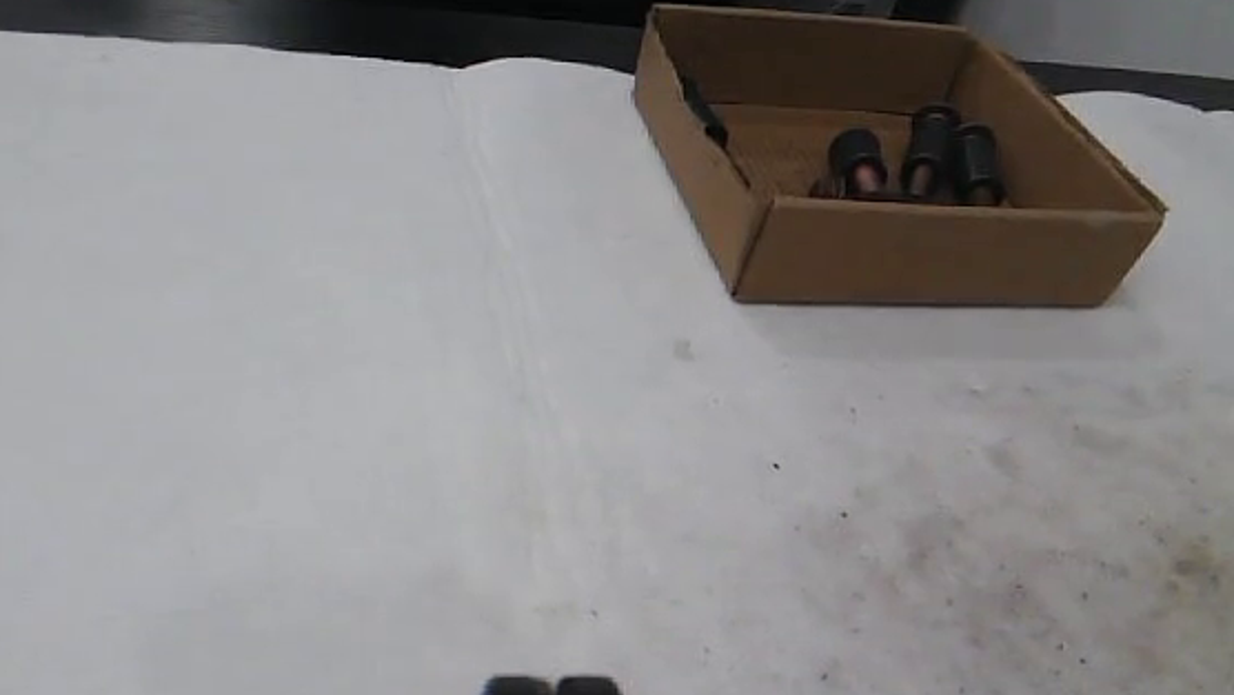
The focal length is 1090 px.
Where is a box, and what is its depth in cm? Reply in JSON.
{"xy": [782, 78], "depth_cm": 47.7}
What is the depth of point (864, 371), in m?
0.366
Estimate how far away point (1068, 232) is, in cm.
38.0
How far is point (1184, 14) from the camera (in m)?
1.025
